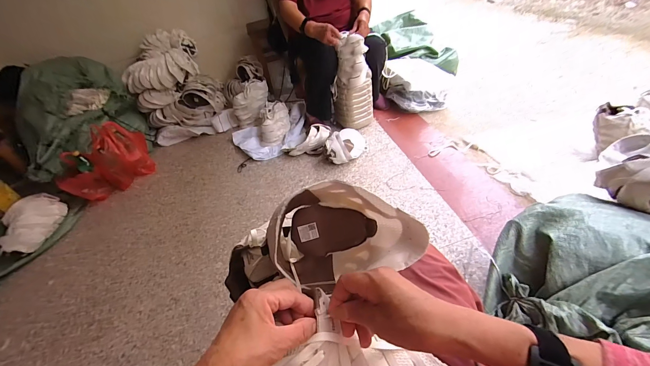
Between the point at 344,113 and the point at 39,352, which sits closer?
the point at 39,352

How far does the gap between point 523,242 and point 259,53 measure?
5.762 feet

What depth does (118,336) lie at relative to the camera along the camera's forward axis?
91.0cm

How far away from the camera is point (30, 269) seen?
1142mm

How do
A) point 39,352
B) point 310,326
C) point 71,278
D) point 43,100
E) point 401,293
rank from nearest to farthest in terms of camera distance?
point 401,293
point 310,326
point 39,352
point 71,278
point 43,100

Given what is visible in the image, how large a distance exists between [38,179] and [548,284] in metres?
1.995

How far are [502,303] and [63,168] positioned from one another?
1.855 metres

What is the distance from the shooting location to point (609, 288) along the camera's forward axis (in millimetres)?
633

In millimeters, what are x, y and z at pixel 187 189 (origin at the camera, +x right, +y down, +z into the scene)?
(-666, 31, 1395)

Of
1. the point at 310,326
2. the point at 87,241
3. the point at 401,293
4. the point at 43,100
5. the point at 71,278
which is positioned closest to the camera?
the point at 401,293

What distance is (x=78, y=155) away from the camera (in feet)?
4.336

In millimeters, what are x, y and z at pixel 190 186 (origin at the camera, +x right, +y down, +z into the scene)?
(-660, 15, 1410)

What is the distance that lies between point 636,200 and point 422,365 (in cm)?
80.2

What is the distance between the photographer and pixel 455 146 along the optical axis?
1329 millimetres

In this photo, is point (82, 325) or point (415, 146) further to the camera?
point (415, 146)

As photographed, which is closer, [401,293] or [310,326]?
[401,293]

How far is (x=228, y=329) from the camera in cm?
26.3

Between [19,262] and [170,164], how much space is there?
0.694m

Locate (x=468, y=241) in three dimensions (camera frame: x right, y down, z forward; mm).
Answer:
(475, 193, 956)

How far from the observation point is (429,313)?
0.251m

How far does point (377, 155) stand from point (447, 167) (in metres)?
0.310

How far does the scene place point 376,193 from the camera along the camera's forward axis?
119.7 cm

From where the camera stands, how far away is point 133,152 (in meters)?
1.480
